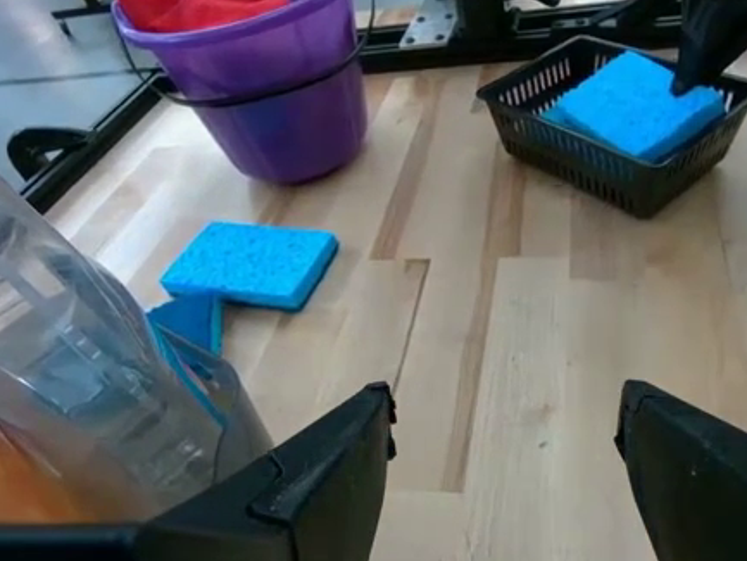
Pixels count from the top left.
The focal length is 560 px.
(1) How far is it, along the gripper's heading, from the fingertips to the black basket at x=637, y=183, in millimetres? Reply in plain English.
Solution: The gripper's remaining advance to be level with the black basket at x=637, y=183 is 249 mm.
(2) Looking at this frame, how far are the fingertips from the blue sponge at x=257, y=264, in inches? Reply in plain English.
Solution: The blue sponge at x=257, y=264 is located 11.4 in from the end effector's fingertips.
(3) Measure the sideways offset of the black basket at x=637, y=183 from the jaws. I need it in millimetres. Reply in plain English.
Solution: Measured sideways from the fingers, the position of the black basket at x=637, y=183 is 99 mm to the right.
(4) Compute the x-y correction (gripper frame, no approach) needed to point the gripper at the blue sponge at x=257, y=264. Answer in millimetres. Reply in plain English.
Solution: The in-plane displacement from the gripper axis to the blue sponge at x=257, y=264 amounts to 139 mm to the left and 41 mm down.
